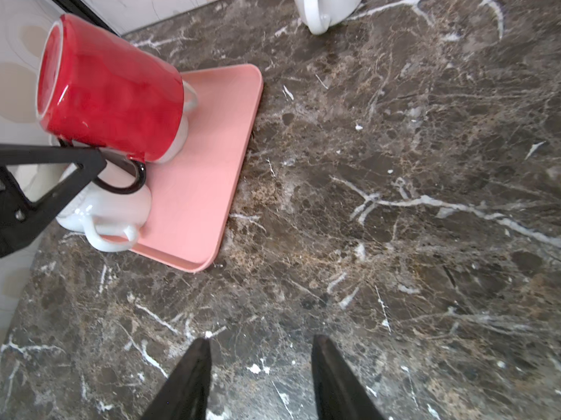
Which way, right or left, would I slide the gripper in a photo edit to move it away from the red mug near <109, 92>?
right

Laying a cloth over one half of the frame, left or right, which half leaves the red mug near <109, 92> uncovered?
right

